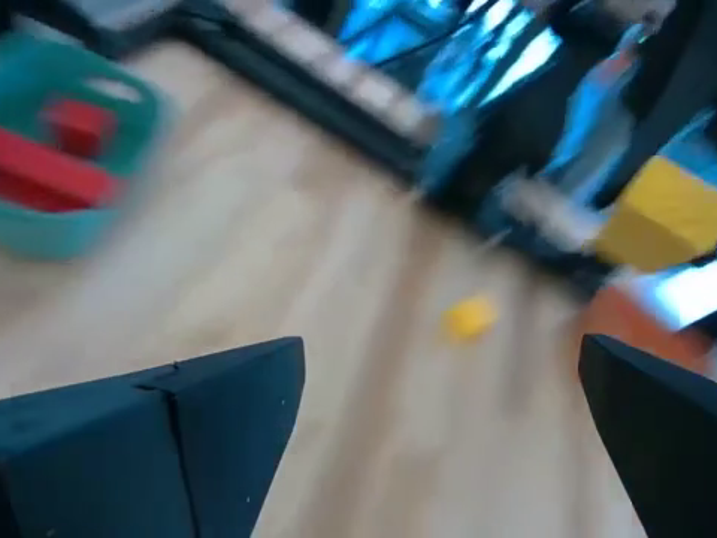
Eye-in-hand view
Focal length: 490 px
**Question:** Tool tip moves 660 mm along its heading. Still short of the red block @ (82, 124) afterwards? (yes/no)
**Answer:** no

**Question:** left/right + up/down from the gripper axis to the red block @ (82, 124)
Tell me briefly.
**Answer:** It's 244 mm to the left and 38 mm up.

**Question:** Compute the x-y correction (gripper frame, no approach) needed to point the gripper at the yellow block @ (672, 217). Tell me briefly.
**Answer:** Go 64 mm to the right and 25 mm up.

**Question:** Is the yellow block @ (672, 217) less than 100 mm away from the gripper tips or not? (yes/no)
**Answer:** yes

